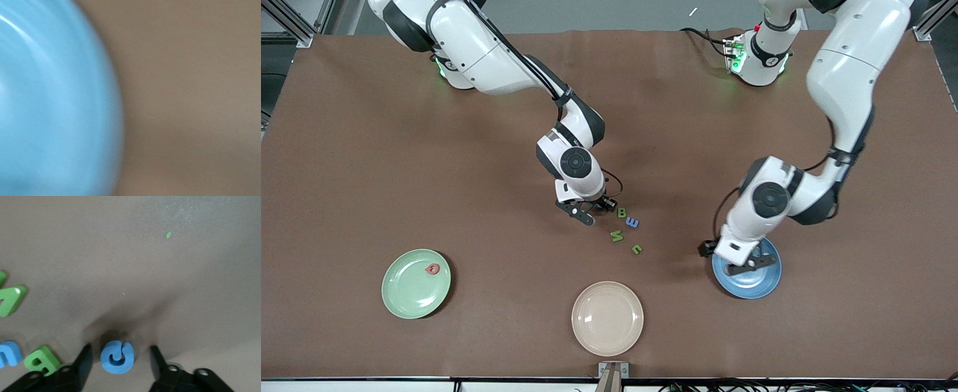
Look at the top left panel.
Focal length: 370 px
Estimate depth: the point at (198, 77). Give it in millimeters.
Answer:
around 223 millimeters
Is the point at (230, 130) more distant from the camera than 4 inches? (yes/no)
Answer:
yes
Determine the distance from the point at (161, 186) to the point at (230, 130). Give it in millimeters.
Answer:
around 53 millimeters
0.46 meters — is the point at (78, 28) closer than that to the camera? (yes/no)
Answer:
yes
